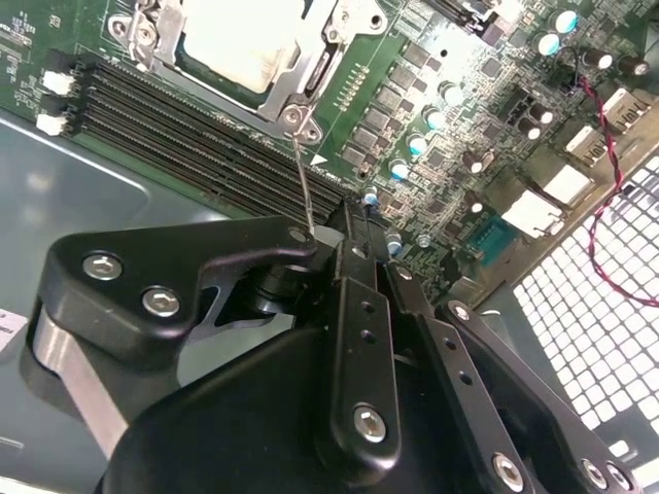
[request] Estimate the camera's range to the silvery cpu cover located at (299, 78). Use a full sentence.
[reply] The z-distance from the camera to the silvery cpu cover located at (299, 78) is 17.7 cm.
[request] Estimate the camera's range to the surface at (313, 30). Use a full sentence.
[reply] The z-distance from the camera to the surface at (313, 30) is 16.6 cm.
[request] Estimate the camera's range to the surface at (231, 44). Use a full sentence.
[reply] The z-distance from the camera to the surface at (231, 44) is 16.8 cm.
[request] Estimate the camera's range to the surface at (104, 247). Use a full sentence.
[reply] The z-distance from the camera to the surface at (104, 247) is 7.4 cm.
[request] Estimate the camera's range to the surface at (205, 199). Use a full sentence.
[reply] The z-distance from the camera to the surface at (205, 199) is 21.6 cm.
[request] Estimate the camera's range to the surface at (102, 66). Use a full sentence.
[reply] The z-distance from the camera to the surface at (102, 66) is 17.8 cm.
